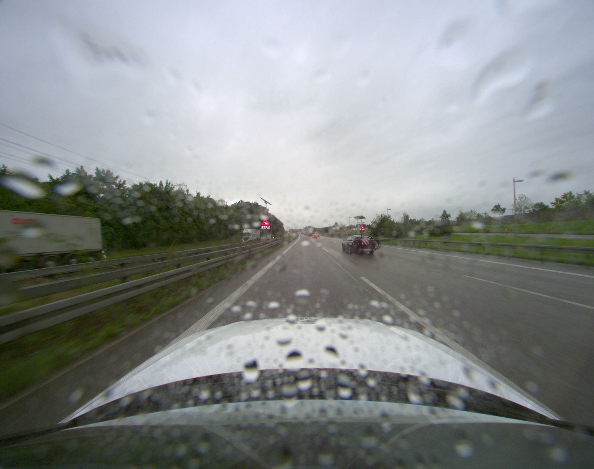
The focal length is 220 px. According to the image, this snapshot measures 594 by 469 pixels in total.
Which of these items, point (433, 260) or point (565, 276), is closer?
point (565, 276)

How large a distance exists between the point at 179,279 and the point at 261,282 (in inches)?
95.8

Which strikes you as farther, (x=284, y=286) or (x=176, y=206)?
(x=176, y=206)

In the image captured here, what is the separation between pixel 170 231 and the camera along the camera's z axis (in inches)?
1703

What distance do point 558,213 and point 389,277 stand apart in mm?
51881

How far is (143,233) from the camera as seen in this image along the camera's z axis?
35.9 m

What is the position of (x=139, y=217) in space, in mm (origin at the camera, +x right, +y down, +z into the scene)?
(-26789, -2609, 36766)

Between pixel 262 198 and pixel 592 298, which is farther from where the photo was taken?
pixel 262 198

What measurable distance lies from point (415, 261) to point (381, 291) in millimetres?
7365

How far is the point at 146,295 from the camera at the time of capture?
4.64 meters

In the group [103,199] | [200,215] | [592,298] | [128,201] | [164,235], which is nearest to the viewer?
[592,298]

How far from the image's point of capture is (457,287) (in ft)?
20.4

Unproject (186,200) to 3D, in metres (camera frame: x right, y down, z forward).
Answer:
(-28.44, -7.92, 55.27)

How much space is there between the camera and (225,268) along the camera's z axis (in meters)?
8.63

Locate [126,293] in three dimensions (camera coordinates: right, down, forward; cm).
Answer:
(-325, 111, 415)

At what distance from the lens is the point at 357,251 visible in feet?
49.2

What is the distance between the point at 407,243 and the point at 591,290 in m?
25.2

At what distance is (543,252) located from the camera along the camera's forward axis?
1264cm

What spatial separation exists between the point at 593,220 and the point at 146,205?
6830 centimetres

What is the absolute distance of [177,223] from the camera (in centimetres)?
4718

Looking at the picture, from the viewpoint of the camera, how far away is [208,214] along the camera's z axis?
64.7 m

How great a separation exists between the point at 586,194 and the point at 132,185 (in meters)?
115

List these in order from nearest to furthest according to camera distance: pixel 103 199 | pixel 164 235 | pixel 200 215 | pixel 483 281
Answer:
pixel 483 281
pixel 103 199
pixel 164 235
pixel 200 215
